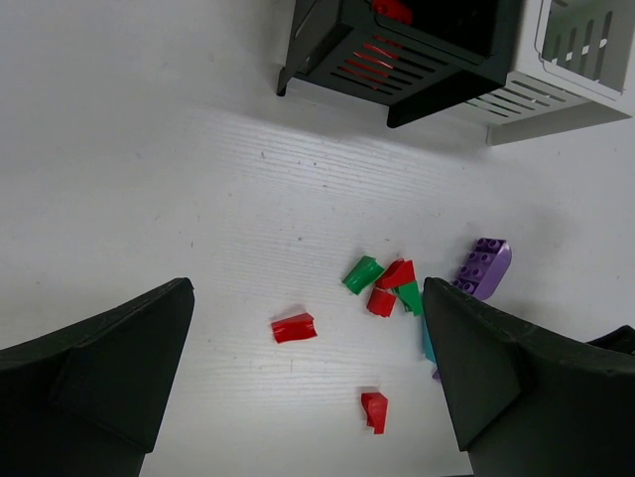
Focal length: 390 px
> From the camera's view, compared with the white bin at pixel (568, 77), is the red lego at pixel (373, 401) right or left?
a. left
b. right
a
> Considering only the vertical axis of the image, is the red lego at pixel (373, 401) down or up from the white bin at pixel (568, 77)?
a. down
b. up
a
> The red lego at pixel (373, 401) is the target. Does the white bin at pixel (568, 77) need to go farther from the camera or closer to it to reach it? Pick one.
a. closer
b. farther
b
